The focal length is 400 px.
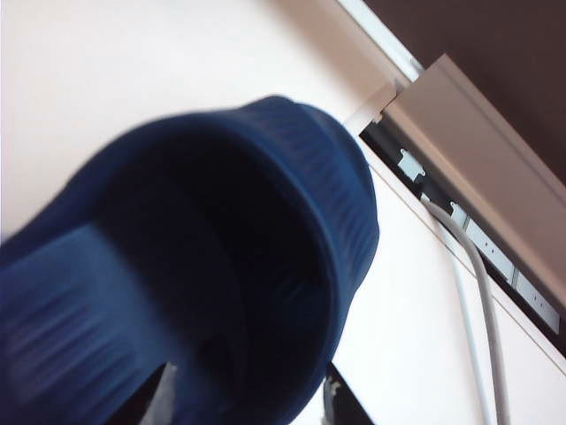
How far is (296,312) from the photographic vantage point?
0.530ft

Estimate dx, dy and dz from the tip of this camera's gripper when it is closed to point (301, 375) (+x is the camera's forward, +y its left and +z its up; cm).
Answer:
(3.6, -1.3, -1.6)

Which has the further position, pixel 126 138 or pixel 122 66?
pixel 122 66

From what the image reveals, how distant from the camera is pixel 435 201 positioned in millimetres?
326

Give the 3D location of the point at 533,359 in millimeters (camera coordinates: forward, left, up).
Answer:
(295, -180, -108)

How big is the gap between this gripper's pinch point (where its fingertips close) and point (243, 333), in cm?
6.6

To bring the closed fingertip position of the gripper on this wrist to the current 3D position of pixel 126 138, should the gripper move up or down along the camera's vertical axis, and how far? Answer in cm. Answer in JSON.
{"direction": "up", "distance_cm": 6.0}

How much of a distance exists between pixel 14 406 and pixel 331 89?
28.6 cm

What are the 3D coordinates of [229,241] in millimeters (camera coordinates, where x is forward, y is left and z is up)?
(175, 26, -13)

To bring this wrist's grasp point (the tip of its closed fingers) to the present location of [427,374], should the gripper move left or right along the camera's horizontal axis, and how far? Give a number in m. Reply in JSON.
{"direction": "right", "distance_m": 0.088}

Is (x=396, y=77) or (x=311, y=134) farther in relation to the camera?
(x=396, y=77)

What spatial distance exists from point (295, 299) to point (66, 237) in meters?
0.09

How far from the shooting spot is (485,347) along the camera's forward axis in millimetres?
271

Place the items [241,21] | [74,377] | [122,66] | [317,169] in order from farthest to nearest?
[241,21] → [122,66] → [317,169] → [74,377]

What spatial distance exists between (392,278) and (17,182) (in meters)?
0.20

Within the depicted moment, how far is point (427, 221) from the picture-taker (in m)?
0.31

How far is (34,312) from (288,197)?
0.276ft

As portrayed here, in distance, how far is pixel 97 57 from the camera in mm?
215

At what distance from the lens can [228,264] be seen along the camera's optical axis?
0.17m

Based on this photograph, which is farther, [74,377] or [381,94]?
[381,94]

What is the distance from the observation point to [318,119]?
8.25 inches

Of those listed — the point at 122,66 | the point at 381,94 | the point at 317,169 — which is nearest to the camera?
the point at 317,169

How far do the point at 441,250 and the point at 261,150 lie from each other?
21.9 cm

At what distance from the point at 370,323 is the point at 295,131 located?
0.12 meters

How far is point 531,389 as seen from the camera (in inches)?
10.86

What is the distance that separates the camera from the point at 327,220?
132 mm

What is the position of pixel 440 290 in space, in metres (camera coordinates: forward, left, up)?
(0.274, -0.104, -0.054)
